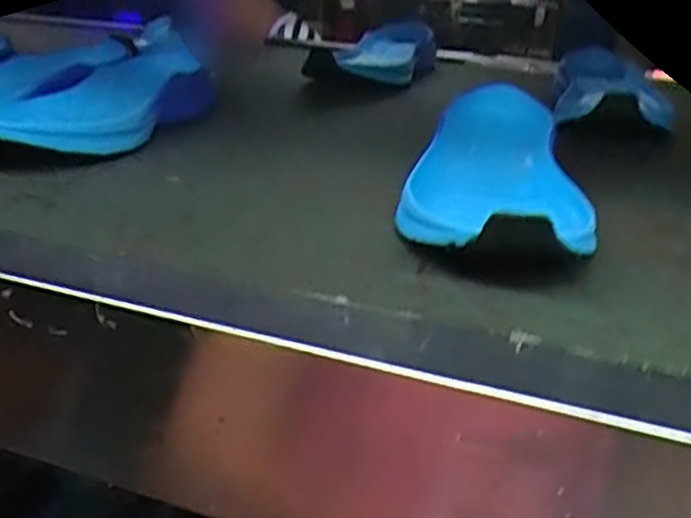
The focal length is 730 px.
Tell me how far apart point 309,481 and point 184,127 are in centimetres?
32.2

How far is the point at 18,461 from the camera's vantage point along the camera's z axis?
31.30 inches

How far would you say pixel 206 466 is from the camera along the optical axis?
2.071 feet

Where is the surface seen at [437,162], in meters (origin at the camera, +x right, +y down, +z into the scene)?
(0.053, -0.055, 0.419)

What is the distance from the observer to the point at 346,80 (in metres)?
0.736

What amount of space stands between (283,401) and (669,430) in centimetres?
39.0

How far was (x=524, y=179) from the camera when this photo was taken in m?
0.424

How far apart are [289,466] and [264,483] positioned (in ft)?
0.116

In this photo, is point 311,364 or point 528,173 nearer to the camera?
point 528,173

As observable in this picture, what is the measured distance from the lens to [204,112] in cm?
60.5

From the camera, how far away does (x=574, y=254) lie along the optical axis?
12.44 inches

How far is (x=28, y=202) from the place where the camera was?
17.26 inches

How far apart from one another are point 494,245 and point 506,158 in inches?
5.58

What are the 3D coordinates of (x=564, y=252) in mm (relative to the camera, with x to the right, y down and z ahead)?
(93, -3, 312)

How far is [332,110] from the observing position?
29.06 inches

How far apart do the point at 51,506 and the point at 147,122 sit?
0.505 m

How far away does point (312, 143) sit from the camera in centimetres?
74.8

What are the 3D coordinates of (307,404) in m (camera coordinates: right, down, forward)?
(-0.031, 0.116, 0.586)

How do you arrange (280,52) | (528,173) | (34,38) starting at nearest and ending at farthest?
(528,173) < (34,38) < (280,52)

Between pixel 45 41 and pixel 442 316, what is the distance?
0.381m

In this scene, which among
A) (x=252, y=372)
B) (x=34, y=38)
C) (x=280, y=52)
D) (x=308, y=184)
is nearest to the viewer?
(x=34, y=38)

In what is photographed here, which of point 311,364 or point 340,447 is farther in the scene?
point 340,447

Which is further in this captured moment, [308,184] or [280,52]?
[280,52]
